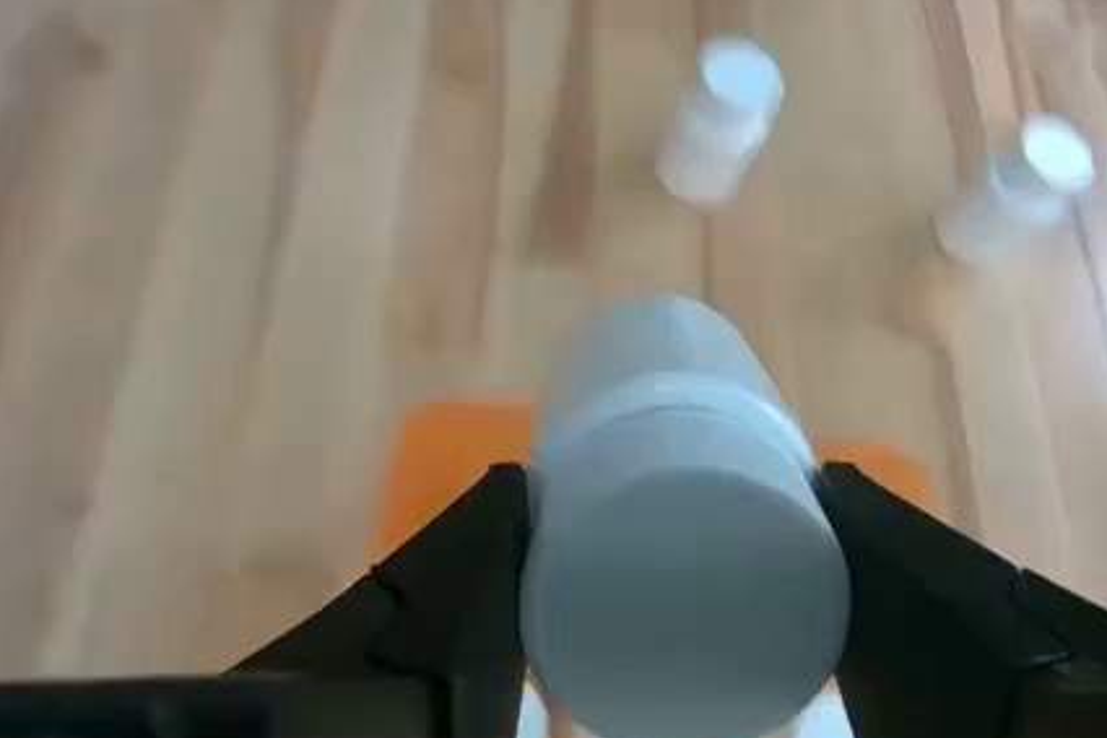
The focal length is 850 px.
Input: What is the maximum extent of the bottle at (1038, 175)? I need it in metres. Reply in plain English.
Output: Estimated 0.077 m.
Input: Estimate the bottle at (1038, 175)'s real width, not how big it looks in the image. I need it in metres. Reply in plain English.
Output: It's about 0.037 m across.
Input: Depth reading at the bottle at (1038, 175)? I need it in metres. Reply in plain English.
Output: Somewhere near 0.368 m.
